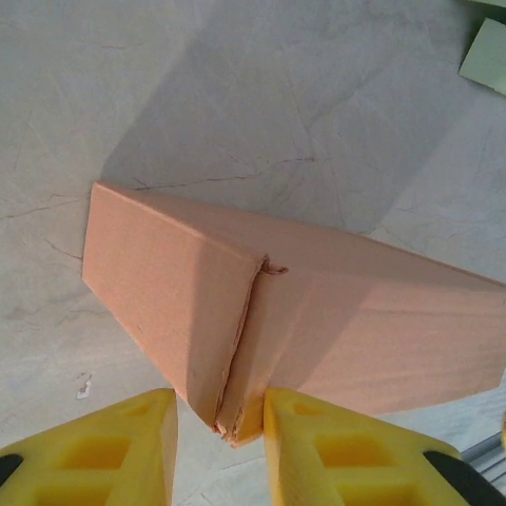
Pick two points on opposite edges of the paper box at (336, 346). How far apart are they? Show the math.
True size ≈ 16.1 cm
Endpoints: (101, 300), (500, 379)
Apparent size = √((500 − 101)² + (379 − 300)²) = 407 px
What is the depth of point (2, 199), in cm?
14.4
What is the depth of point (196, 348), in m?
0.097
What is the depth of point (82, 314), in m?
0.171
